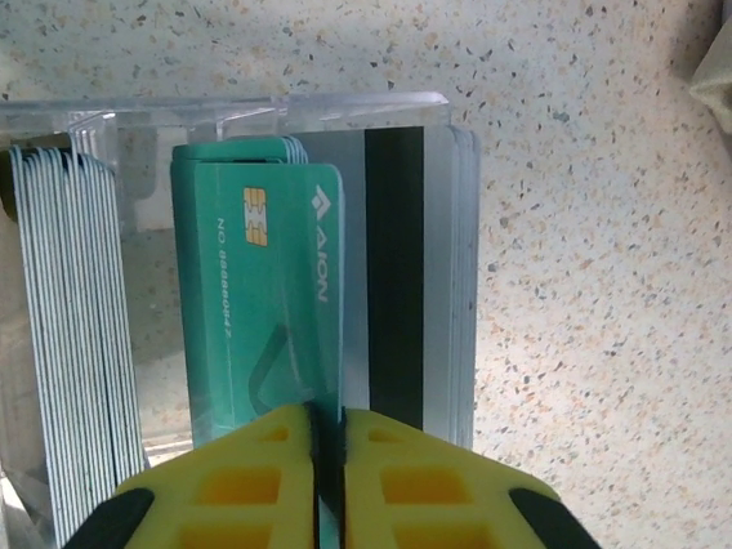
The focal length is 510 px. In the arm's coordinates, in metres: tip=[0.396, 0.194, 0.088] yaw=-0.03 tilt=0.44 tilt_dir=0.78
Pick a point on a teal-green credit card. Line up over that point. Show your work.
Teal-green credit card: pixel (263, 331)
Where the gripper would land: (255, 320)
Gap right in the picture ≈ -0.010 m
Gap up in the picture ≈ 0.019 m (measured parallel to the ground, though from here the point appears below the landing spot)
Picture right, in the arm's axes = (cos(yaw), sin(yaw)) = (cos(-0.03), sin(-0.03)) = (1.000, -0.030)
Picture up, in the arm's axes = (-sin(yaw), cos(yaw)) = (0.030, 1.000)
Move = gap right × picture right + gap up × picture up = -0.010 × (1.000, -0.030) + 0.019 × (0.030, 1.000) = (-0.009, 0.019) m
New position = tip + move = (0.396, 0.194) + (-0.009, 0.019) = (0.387, 0.213) m
Distance to move = √((-0.009)² + 0.019²) = 0.021 m
Lined up already (within 0.02 m)? 0.021 ≥ 0.02, so no
